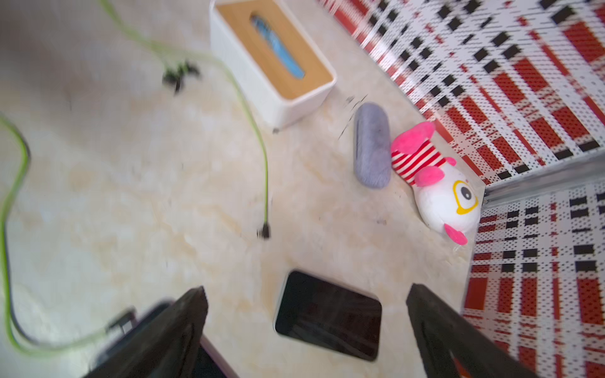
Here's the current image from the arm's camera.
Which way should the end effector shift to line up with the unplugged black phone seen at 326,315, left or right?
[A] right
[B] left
[A] right

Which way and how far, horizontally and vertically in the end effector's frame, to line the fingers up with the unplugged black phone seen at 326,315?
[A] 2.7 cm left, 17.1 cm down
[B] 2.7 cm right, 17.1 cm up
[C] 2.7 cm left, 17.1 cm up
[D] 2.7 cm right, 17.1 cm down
[D] 2.7 cm right, 17.1 cm down

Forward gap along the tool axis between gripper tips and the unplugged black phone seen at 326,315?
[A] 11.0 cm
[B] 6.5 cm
[A] 11.0 cm

